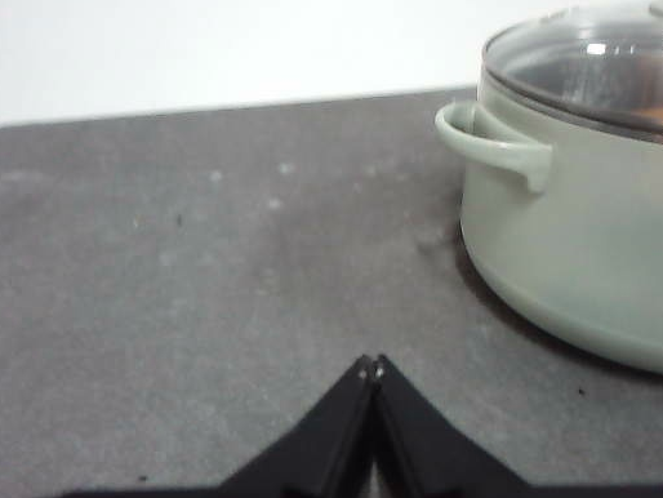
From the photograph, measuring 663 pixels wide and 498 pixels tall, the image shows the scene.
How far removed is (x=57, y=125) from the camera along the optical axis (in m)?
0.690

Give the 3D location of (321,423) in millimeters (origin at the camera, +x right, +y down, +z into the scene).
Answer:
(-2, 29, 97)

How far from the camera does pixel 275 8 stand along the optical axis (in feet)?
2.259

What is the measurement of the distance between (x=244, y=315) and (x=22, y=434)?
13.2 centimetres

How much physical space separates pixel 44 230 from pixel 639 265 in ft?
1.407

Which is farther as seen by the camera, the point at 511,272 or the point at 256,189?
the point at 256,189

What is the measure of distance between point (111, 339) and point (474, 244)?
227 millimetres

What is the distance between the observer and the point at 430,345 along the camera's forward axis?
34.1cm

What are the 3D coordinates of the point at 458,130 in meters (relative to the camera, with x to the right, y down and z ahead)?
(0.064, -0.059, 0.291)

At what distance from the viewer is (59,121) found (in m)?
0.703

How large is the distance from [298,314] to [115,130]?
40.6 centimetres

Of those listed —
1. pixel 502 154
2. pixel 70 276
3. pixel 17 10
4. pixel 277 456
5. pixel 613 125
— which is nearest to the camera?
pixel 277 456

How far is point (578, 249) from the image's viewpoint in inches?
11.02

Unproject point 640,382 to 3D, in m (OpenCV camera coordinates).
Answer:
(0.166, 0.072, 0.306)

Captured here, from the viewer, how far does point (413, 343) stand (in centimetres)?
34.3

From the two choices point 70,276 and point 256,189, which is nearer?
point 70,276

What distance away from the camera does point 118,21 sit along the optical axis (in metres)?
0.670

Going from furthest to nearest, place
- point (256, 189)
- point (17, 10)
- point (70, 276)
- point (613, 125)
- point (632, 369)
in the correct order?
point (17, 10)
point (256, 189)
point (70, 276)
point (632, 369)
point (613, 125)

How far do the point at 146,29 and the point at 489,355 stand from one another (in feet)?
1.808

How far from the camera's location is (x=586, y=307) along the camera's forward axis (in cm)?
28.7

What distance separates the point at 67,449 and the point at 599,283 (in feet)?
0.885

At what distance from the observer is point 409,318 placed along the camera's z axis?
36.3 centimetres

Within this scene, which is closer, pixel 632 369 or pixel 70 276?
pixel 632 369
